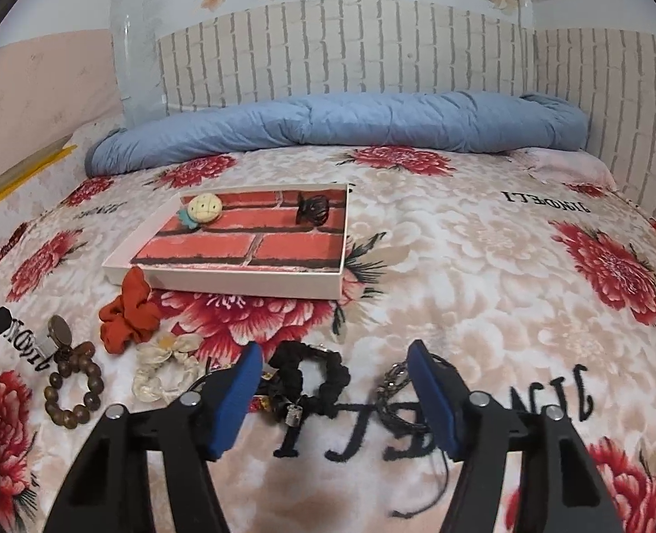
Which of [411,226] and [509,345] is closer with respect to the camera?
[509,345]

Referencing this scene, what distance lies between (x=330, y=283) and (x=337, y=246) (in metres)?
0.099

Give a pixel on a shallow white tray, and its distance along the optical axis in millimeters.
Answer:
(242,287), 280 millimeters

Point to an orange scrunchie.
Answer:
[127,312]

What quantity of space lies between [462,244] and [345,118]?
591mm

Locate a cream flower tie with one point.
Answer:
[166,359]

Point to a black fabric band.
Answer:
[315,372]

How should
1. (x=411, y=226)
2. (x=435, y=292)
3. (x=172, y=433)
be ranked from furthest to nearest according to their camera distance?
(x=411, y=226), (x=435, y=292), (x=172, y=433)

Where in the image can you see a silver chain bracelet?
(390, 380)

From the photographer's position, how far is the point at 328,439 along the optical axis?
16.7cm

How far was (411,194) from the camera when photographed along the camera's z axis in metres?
0.456

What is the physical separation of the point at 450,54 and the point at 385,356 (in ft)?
4.245

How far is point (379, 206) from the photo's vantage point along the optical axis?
1.460 ft

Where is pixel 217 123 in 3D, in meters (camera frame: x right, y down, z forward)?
(-0.366, -0.470, 0.779)

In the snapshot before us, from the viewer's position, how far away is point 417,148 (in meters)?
0.758

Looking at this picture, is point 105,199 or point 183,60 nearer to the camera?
point 105,199

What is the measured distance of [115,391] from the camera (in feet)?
0.616

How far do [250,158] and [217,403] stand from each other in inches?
30.09

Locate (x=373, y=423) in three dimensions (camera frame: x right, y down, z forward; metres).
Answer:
(0.032, 0.113, 0.176)

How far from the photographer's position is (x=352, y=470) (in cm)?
14.7

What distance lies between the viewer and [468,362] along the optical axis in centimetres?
20.5

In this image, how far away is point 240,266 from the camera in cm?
33.0
